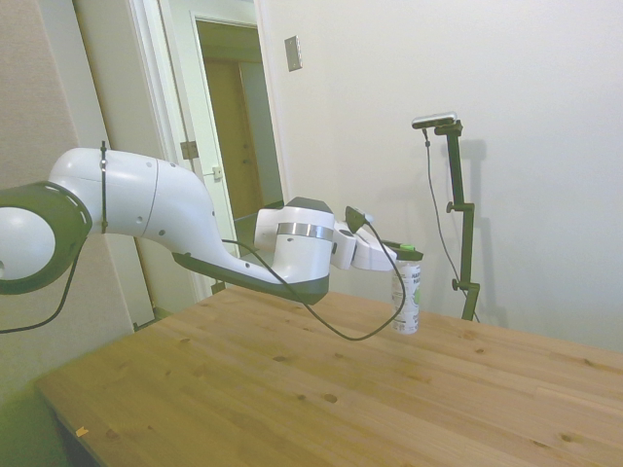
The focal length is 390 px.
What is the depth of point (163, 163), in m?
0.496
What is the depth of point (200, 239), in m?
0.518
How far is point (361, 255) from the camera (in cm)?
69.2
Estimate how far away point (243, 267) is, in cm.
56.6
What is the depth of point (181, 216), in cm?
49.5
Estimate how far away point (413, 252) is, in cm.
78.8
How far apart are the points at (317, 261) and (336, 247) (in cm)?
9.8
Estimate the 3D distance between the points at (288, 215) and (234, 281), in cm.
14.3
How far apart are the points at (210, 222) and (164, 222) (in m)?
0.061
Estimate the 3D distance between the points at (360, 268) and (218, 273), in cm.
26.7
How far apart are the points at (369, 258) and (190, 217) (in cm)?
32.9
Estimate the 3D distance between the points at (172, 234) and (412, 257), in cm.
48.5
